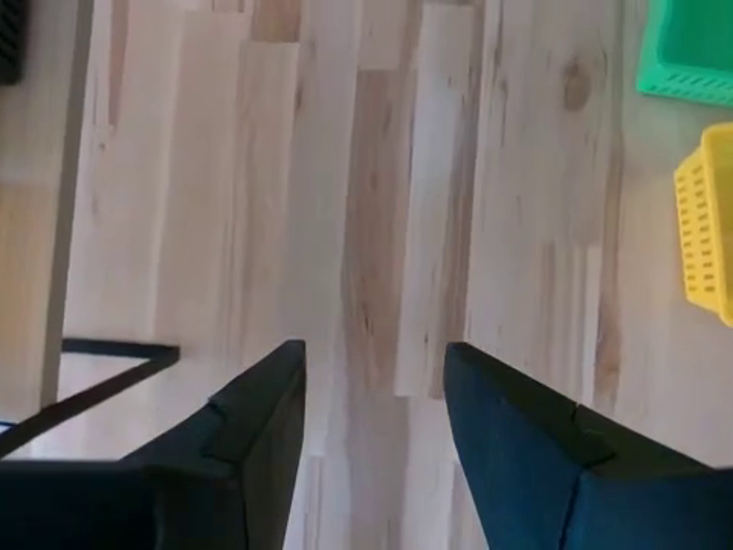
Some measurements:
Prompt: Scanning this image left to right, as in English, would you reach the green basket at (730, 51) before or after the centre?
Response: After.

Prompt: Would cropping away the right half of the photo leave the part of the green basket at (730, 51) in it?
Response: No.

